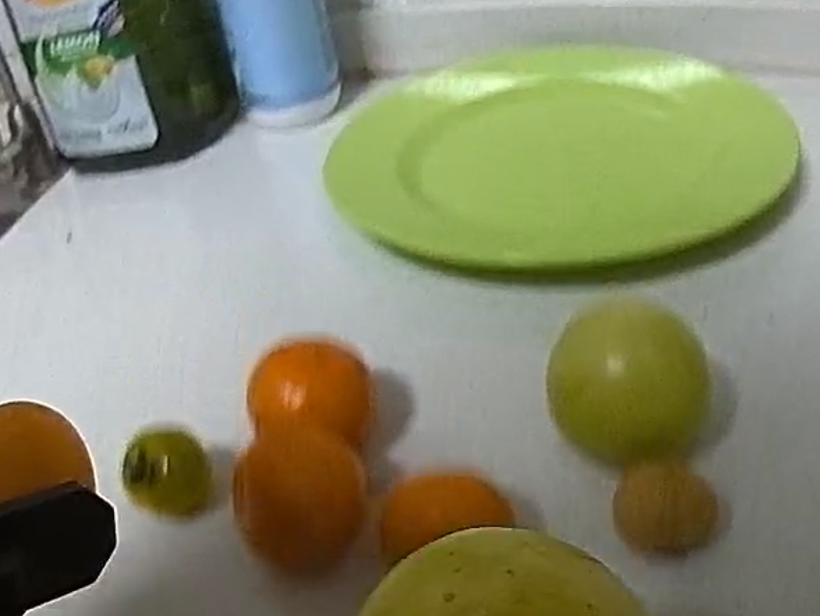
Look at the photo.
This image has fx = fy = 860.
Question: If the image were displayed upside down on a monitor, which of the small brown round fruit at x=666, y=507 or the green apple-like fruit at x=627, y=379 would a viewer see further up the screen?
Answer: the small brown round fruit

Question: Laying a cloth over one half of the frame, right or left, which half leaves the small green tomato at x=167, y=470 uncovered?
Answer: right

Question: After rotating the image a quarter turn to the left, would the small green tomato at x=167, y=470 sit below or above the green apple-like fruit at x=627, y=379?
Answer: below

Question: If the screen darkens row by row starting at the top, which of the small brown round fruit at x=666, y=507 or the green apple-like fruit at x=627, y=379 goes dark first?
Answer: the green apple-like fruit

